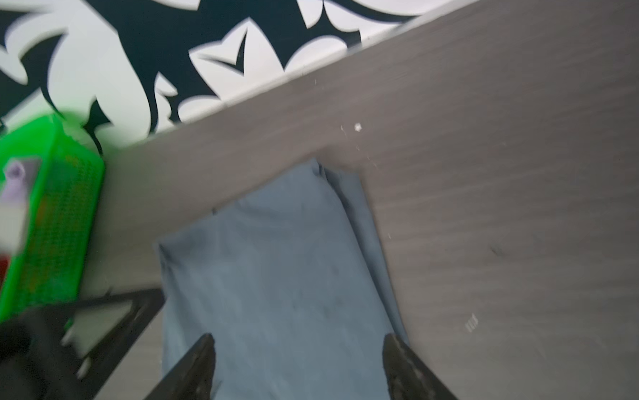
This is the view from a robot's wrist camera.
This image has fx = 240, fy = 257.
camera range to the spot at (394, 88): 295 mm
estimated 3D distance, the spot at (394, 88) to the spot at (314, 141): 110 mm
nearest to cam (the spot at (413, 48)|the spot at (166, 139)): The spot at (413, 48)
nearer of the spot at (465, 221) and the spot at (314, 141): The spot at (465, 221)
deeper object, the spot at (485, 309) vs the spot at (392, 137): The spot at (392, 137)
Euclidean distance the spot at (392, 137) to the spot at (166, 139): 374 mm
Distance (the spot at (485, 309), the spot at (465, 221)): 69 mm
